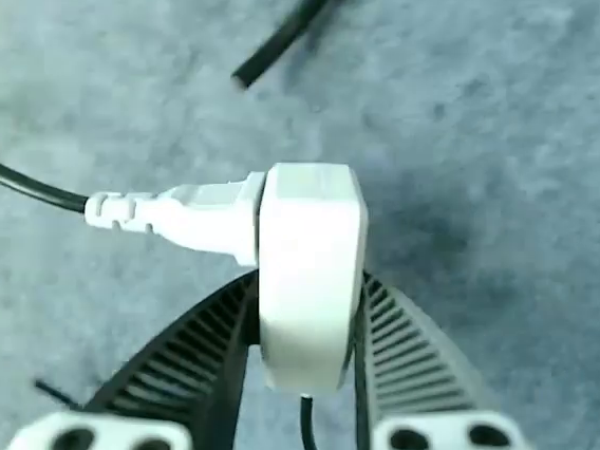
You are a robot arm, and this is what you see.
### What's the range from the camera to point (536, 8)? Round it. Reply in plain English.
Point (536, 8) appears at a camera distance of 5 inches.

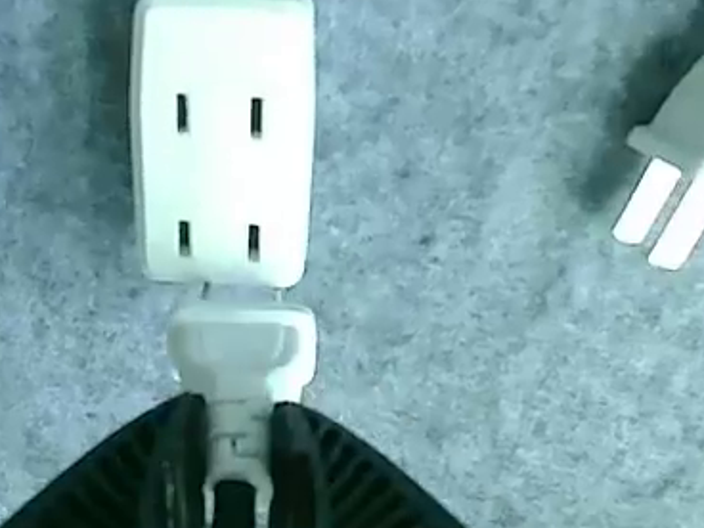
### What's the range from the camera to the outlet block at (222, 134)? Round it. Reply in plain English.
The outlet block at (222, 134) appears at a camera distance of 5 inches.

